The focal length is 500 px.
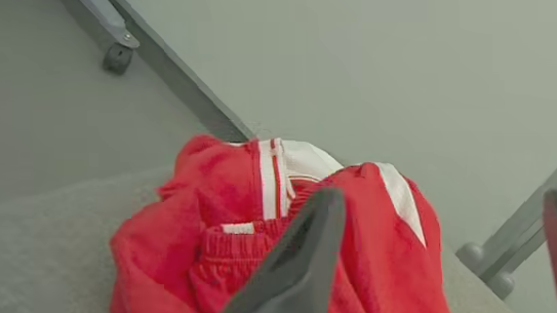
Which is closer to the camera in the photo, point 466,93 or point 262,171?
point 262,171

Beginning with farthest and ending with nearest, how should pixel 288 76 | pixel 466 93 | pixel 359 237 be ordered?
pixel 288 76, pixel 466 93, pixel 359 237

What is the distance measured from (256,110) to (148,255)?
69.3 cm

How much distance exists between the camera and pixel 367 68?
762 millimetres

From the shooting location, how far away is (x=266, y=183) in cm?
29.1

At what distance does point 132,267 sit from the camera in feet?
0.74

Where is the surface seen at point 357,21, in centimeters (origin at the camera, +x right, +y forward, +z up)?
(11.7, 75.9, 20.4)

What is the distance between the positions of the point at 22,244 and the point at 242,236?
9.7 cm

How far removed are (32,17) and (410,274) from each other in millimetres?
940

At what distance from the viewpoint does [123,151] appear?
2.802ft

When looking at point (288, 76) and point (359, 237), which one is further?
point (288, 76)

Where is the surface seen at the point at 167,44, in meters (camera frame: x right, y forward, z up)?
(-0.193, 1.016, 0.204)

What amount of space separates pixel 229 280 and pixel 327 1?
625 millimetres

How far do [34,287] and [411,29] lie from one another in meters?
0.60

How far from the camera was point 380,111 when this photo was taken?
0.76 m

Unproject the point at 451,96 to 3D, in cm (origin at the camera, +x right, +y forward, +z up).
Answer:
(24.2, 68.7, 8.7)

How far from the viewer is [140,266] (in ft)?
0.75

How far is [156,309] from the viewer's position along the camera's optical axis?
216 millimetres

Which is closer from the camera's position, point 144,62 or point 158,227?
point 158,227

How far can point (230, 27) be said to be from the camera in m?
0.92

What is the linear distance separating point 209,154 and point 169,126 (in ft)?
2.23

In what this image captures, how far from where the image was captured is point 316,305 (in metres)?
0.09

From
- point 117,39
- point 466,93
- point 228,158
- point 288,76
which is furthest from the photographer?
point 117,39
